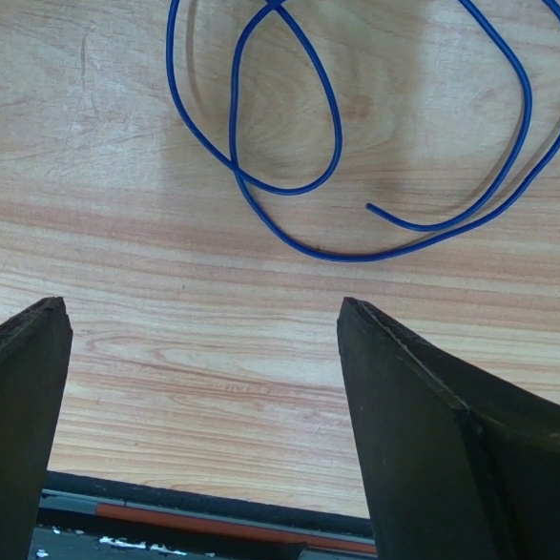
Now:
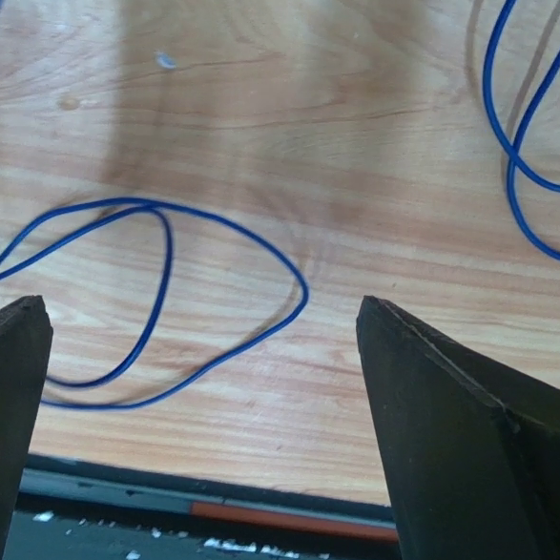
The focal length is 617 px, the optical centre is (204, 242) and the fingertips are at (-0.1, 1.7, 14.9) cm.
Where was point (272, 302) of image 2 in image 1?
[89, 307]
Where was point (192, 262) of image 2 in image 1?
[15, 274]
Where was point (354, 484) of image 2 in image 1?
[213, 479]
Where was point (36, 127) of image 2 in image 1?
out of view
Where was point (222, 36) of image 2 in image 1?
out of view
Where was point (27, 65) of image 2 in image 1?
out of view
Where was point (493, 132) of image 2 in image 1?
[206, 147]
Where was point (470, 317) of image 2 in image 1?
[259, 313]
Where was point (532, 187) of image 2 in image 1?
[263, 192]
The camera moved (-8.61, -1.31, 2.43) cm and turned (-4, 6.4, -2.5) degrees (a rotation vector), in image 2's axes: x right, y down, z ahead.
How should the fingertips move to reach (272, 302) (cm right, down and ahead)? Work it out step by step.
Same point in image 1: (89, 307)
Lens distortion: small
Without the rotation = (89, 307) rotated by (4, -6.4, 2.5) degrees = (15, 258)
Shift in x = 15 - 272 = -257 px
Pixels from centre = 15 - 204 = -189 px
Depth = (focal length × move right - pixels from centre × move ahead) / shift = (617 × (-8.61) - (-189) × 2.43) / (-257) = (-5312.37 - (-459.27)) / (-257) = -4853.1 / (-257) = 18.9 cm
Right of the camera = (x - centre x) × depth / focal length = (272 - 204) × 18.9 / 617 = 2.1 cm
Down from the camera = (y - centre y) × depth / focal length = (302 - 242) × 18.9 / 617 = 1.8 cm
From the fingertips = (right, down, depth) - fingertips = (2.1, 1.8, 18.9) - (-0.1, 1.7, 14.9) = (2.2, 0.1, 4.0) cm
Is that point where the fingertips would close? no
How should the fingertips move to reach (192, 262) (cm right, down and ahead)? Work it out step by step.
Same point in image 1: (15, 274)
Lens distortion: small
Without the rotation = (15, 274) rotated by (4, -6.4, 2.5) degrees = (-64, 221)
Shift in x = -64 - 192 = -256 px
Pixels from centre = -64 - 204 = -268 px
Depth = (focal length × move right - pixels from centre × move ahead) / shift = (617 × (-8.61) - (-268) × 2.43) / (-256) = (-5312.37 - (-651.24)) / (-256) = -4661.13 / (-256) = 18.2 cm
Right of the camera = (x - centre x) × depth / focal length = (192 - 204) × 18.2 / 617 = -0.4 cm
Down from the camera = (y - centre y) × depth / focal length = (262 - 242) × 18.2 / 617 = 0.6 cm
From the fingertips = (right, down, depth) - fingertips = (-0.4, 0.6, 18.2) - (-0.1, 1.7, 14.9) = (-0.3, -1.1, 3.3) cm
Is that point where the fingertips would close? no
